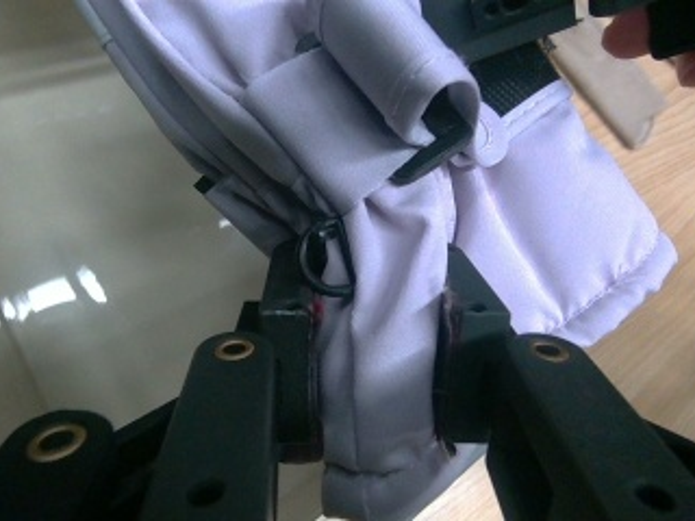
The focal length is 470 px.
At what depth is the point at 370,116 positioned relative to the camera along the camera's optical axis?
0.291 ft

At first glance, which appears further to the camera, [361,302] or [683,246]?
[683,246]

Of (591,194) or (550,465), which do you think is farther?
(591,194)

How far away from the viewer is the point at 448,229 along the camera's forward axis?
0.326 ft

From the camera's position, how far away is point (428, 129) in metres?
0.089

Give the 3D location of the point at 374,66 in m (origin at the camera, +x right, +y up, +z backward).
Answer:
(0.005, 0.034, -0.082)

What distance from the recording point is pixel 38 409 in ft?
0.567

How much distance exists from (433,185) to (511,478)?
0.052m

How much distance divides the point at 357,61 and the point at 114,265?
0.555 ft

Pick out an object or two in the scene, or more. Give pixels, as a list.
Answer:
- small black ring (324, 255)

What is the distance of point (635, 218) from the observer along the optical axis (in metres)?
0.130

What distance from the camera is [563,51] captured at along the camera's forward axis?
41.6 cm

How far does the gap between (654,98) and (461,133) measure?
0.447m

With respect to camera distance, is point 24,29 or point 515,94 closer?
point 515,94

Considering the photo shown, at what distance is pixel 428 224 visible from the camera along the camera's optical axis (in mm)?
88

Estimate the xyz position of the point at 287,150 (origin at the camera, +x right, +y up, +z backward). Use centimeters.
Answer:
(-1.1, 2.1, -8.8)

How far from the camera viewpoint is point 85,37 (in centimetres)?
23.8

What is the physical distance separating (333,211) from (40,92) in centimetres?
21.8
